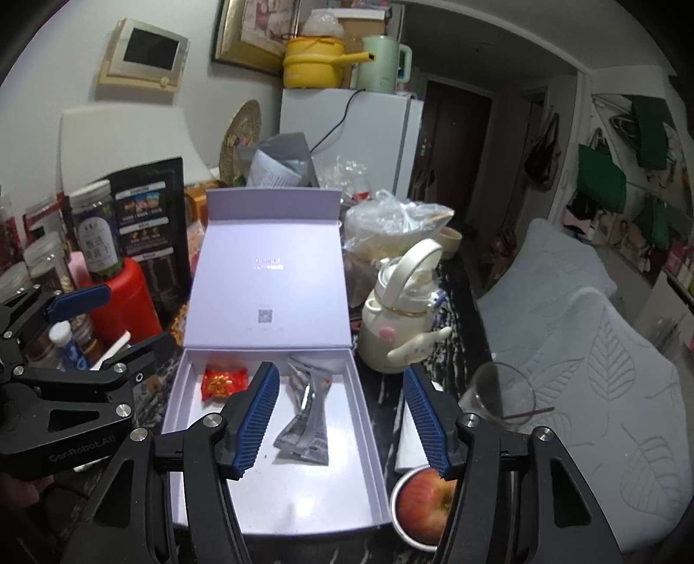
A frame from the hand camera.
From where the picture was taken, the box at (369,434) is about 25.0 centimeters away.
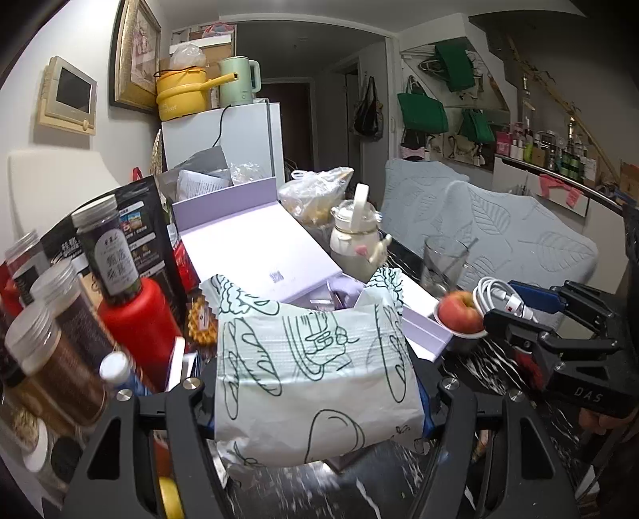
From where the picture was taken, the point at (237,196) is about 45.0 centimeters away.
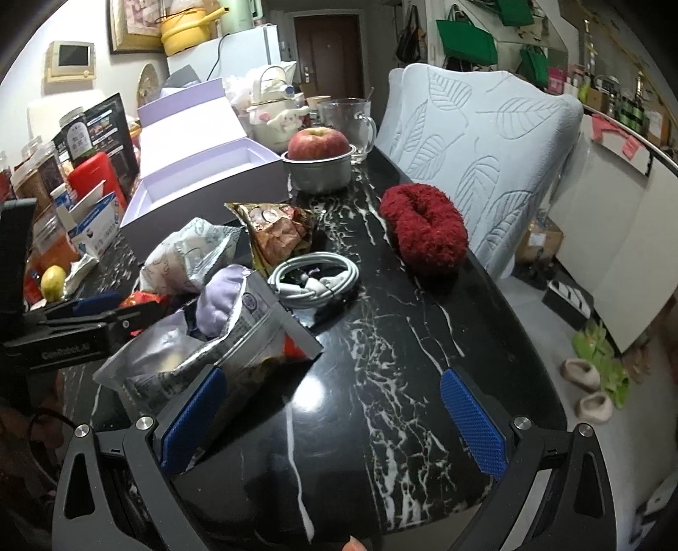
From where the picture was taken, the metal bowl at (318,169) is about 28.2 centimeters away.
